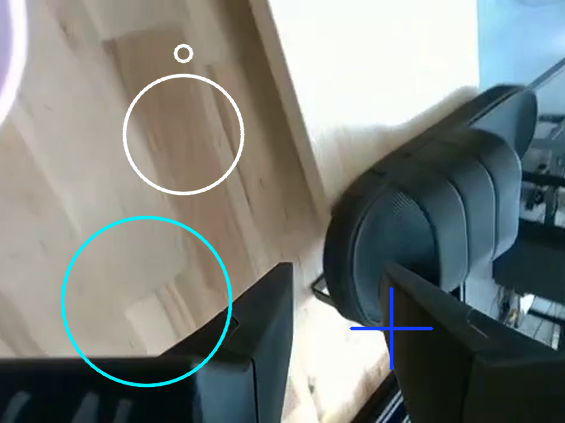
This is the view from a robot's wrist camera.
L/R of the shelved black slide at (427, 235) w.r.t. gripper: right
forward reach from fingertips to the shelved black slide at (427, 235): 10.1 centimeters
